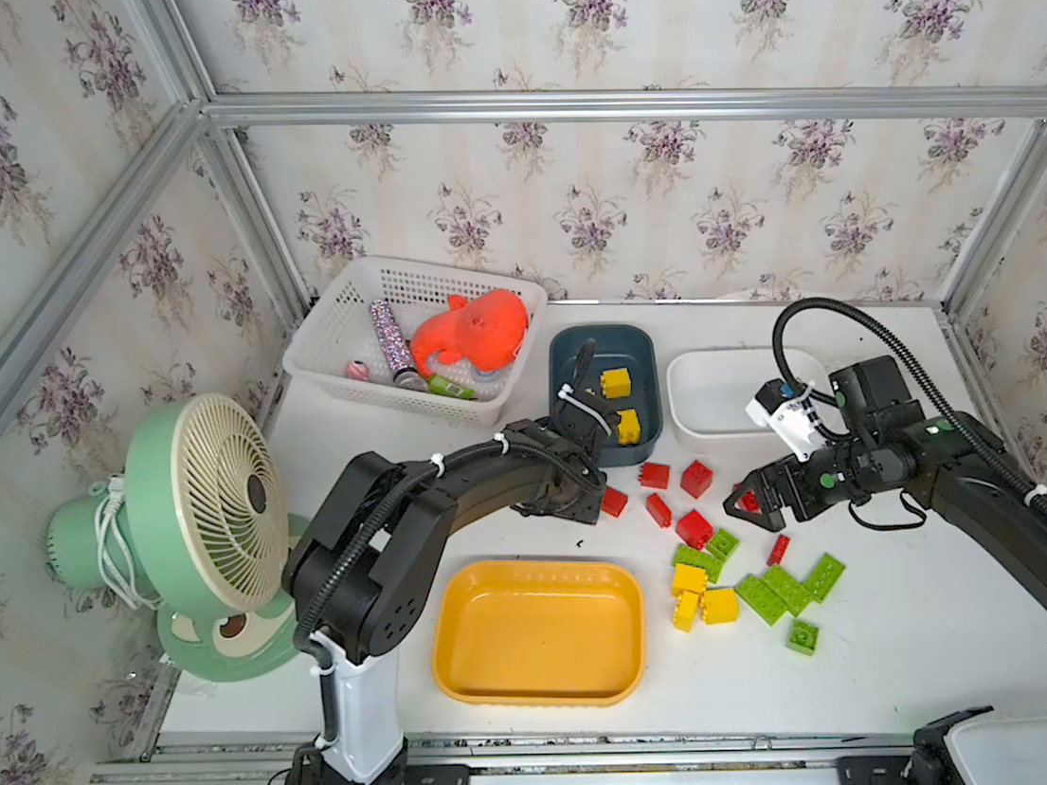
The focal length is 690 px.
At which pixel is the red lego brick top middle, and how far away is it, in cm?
(695, 479), 97.7 cm
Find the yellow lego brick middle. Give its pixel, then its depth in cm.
(616, 381), 109.6 cm
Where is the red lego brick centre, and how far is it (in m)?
(694, 529), 0.938 m
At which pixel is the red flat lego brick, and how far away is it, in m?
(655, 506), 0.962 m
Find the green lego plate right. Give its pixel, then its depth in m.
(823, 574), 0.914 m
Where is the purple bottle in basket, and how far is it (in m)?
(401, 358), 1.091 m
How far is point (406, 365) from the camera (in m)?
1.07
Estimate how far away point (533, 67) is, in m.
1.00
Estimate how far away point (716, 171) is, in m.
1.13
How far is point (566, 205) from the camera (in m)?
1.17
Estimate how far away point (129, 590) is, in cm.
71.7
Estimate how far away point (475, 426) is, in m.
1.05
